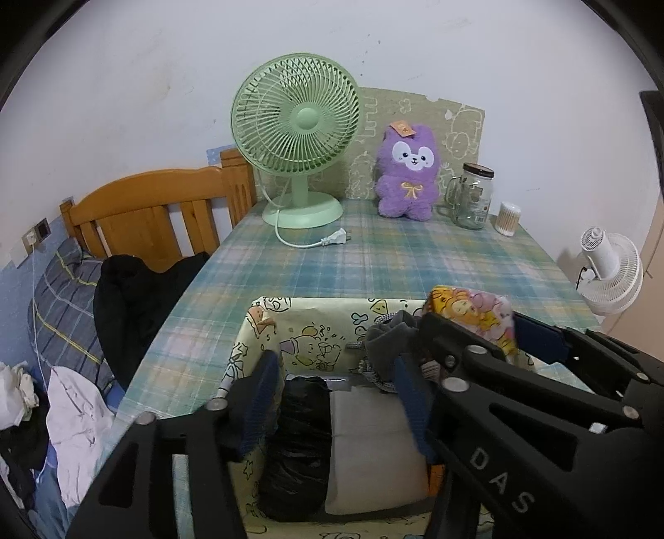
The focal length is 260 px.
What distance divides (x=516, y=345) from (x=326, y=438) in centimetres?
12.6

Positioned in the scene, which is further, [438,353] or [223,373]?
[223,373]

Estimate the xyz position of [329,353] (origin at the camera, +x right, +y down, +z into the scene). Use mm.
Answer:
(-4, 50, 199)

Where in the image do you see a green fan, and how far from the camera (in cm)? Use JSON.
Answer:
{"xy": [296, 120], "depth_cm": 31.3}

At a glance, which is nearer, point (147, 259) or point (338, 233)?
point (338, 233)

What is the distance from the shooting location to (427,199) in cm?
49.1

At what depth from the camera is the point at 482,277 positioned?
36.7 centimetres

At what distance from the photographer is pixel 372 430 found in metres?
0.134

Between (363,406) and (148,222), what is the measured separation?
0.830 m

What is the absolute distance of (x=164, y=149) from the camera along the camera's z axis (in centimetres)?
50.9

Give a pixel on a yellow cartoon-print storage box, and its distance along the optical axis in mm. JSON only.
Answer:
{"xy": [307, 332], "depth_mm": 189}

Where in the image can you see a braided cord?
(377,380)

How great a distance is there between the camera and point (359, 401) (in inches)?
5.86

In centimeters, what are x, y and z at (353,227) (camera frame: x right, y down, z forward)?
(3.7, -12.3, 48.6)

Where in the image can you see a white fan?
[610, 264]

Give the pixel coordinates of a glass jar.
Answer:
(474, 195)

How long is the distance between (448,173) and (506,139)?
0.656ft

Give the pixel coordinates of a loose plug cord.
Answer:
(333, 239)

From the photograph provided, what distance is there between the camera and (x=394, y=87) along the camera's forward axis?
424 mm

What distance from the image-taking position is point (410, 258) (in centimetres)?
40.3

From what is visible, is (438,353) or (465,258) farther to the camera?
(465,258)

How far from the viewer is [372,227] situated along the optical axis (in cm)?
48.7

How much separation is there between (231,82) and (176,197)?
348 mm
